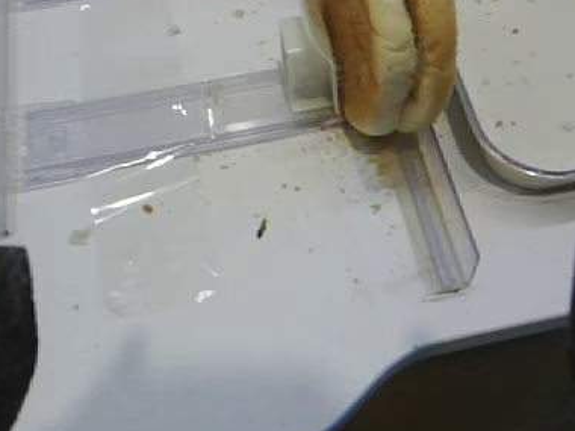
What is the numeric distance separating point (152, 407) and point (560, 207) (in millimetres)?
176

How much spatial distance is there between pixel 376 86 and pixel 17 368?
0.176m

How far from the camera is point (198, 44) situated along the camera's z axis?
13.56 inches

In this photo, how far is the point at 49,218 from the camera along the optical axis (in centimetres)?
30.7

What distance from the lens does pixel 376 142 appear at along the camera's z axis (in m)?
0.318

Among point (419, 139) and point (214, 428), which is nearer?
point (214, 428)

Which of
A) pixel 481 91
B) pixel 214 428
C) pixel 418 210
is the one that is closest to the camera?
pixel 214 428

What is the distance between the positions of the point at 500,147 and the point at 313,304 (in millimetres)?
104

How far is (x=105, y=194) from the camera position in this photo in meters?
0.311

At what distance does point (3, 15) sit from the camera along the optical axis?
355 mm

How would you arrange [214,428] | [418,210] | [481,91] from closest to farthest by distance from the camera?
[214,428] → [418,210] → [481,91]

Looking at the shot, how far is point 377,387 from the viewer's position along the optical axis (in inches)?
10.85

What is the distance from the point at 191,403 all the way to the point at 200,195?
0.082 metres

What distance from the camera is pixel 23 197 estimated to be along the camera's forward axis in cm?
31.1

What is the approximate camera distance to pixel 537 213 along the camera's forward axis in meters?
0.301

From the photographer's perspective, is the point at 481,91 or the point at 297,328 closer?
the point at 297,328

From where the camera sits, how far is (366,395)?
274 millimetres

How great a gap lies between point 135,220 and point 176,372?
65 millimetres

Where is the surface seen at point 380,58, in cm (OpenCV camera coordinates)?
(3.2, -5.5, 25.3)

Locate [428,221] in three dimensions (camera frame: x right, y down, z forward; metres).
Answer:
(0.057, 0.002, 0.301)

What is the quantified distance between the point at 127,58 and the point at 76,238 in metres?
0.092

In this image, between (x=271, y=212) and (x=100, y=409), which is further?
(x=271, y=212)

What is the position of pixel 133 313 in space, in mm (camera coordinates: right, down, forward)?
(-58, 37, 289)
